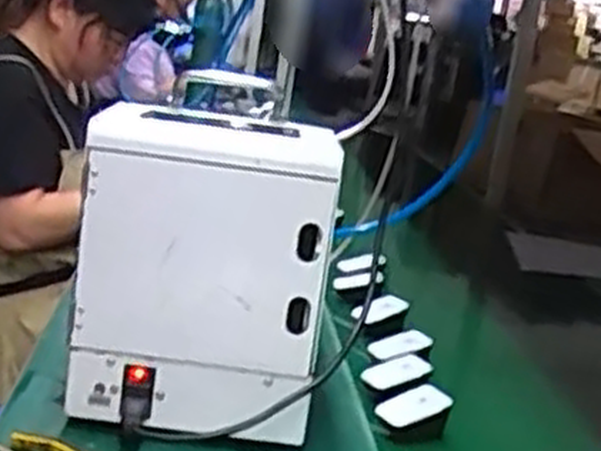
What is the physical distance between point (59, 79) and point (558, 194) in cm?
126.2

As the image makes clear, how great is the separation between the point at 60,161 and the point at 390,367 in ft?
2.283

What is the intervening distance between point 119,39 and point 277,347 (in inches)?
34.02

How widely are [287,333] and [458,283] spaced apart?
102.9 cm

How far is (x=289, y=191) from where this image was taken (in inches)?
31.95

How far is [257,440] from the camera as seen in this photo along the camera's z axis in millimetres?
842

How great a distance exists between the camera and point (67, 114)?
1.554 m

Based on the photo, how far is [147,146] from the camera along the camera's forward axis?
31.85 inches

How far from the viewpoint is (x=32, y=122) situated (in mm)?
1500

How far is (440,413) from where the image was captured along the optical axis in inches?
37.46

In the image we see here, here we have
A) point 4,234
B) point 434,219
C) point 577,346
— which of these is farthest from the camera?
point 434,219

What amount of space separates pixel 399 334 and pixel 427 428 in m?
0.231

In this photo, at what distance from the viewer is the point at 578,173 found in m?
2.228

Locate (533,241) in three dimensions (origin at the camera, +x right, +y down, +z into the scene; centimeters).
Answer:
(46.5, 3.3, 197.5)

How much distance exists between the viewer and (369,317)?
1.265 metres

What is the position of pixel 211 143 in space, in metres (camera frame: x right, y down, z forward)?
(-0.075, -0.069, 0.821)

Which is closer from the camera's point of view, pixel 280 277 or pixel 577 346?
pixel 280 277

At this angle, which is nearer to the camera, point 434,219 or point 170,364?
point 170,364

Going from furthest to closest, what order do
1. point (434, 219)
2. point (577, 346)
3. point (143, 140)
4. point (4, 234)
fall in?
point (434, 219) → point (577, 346) → point (4, 234) → point (143, 140)

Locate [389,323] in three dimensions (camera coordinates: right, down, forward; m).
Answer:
(0.111, 0.123, 1.236)

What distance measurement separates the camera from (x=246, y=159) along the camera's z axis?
817mm

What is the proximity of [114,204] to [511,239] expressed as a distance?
1253 mm

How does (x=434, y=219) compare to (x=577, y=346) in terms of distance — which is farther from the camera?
(x=434, y=219)
